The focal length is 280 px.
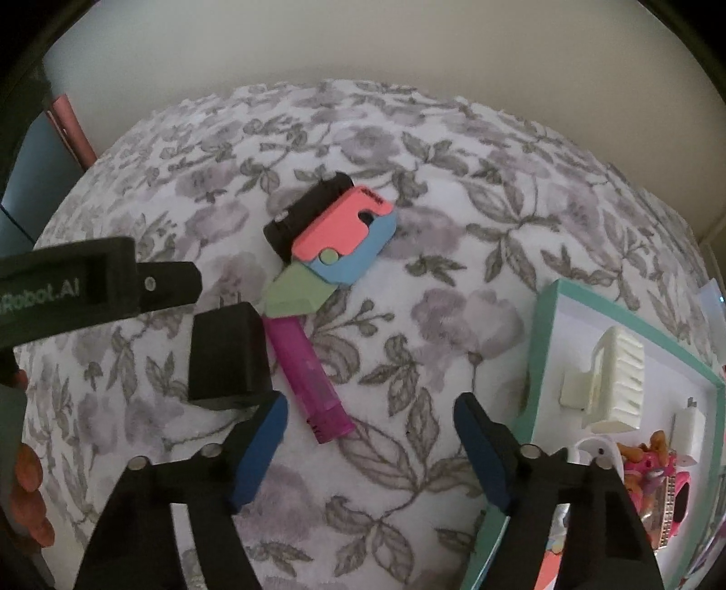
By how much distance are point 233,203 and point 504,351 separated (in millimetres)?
240

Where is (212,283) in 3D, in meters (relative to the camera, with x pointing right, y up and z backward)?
(-0.111, 0.026, -0.176)

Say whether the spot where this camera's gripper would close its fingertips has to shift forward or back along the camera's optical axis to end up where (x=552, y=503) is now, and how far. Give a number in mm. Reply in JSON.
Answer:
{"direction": "back", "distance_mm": 82}

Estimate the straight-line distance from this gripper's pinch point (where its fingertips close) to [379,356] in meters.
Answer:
0.030

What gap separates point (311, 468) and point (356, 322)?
0.282 feet

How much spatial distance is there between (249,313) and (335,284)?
0.169 ft

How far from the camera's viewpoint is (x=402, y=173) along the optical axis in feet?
0.681

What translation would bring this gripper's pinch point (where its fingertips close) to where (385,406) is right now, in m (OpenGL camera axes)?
(0.008, -0.009, -0.014)

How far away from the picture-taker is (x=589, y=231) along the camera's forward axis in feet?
0.615

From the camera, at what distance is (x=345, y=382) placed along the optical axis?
14.8cm

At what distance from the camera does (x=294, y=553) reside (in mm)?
109

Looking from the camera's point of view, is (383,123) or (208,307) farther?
(383,123)

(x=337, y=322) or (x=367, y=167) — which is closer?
(x=337, y=322)

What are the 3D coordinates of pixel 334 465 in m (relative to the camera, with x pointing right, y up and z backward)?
(-0.018, -0.076, -0.131)

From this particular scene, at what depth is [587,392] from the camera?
12.3 centimetres

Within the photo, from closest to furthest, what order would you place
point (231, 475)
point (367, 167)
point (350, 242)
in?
point (231, 475)
point (350, 242)
point (367, 167)

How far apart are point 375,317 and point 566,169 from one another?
290 mm

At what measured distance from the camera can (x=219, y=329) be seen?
0.133 m

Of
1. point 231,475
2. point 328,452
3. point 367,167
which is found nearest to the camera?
point 231,475

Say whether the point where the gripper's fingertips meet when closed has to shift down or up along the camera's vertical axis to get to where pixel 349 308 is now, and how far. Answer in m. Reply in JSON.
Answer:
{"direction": "up", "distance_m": 0.043}

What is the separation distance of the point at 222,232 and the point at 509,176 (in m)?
0.256

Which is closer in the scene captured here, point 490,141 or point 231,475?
point 231,475

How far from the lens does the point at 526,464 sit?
0.207 feet

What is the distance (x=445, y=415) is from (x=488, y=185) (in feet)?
0.619

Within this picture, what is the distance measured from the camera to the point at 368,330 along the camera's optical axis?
16.0cm

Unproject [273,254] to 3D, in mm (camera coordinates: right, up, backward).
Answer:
(-65, 45, -183)

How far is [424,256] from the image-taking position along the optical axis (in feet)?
0.584
